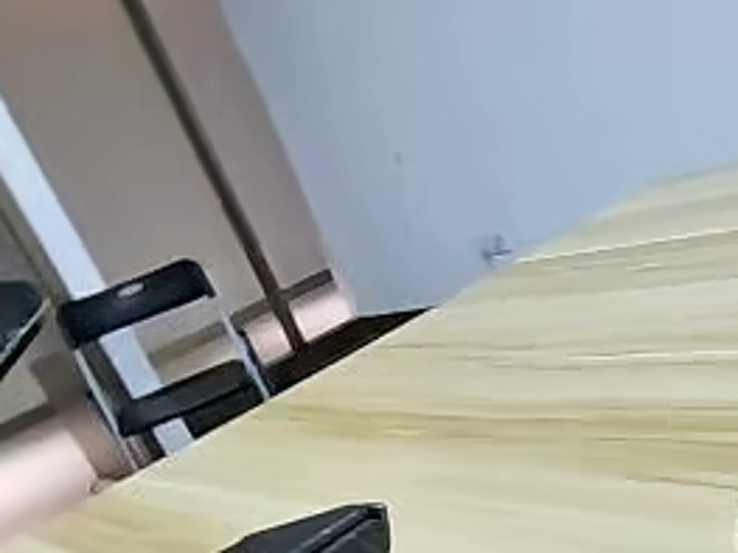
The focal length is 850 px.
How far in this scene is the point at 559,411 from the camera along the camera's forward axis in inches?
19.41

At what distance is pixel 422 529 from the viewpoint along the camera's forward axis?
0.423m

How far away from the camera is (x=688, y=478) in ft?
1.150

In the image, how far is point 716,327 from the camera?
515 millimetres

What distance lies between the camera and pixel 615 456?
0.404 metres

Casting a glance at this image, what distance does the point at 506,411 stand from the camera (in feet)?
1.746

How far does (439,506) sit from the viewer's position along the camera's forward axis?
437 mm

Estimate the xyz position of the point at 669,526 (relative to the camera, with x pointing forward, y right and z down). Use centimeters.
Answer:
(32.0, 11.9, 9.8)

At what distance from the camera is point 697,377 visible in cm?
45.1

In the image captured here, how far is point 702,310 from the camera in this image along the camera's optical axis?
0.557m
